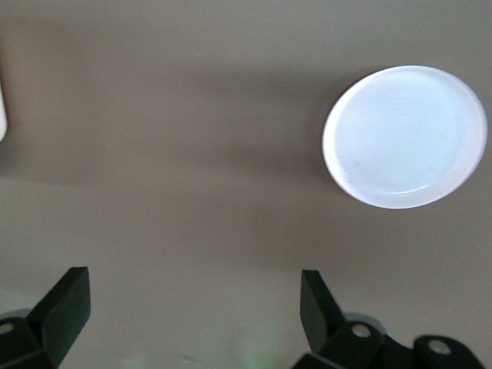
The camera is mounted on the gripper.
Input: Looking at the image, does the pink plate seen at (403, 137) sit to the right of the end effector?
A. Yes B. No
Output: A
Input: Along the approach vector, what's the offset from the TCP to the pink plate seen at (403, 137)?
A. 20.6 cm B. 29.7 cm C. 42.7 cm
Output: B
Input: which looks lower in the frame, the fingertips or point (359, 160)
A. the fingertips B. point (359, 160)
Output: A
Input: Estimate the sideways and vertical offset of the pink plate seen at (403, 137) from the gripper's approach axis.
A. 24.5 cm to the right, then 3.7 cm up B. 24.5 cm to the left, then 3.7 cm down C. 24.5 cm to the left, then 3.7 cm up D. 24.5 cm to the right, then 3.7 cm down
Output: A
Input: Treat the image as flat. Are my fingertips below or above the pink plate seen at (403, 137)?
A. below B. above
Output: A
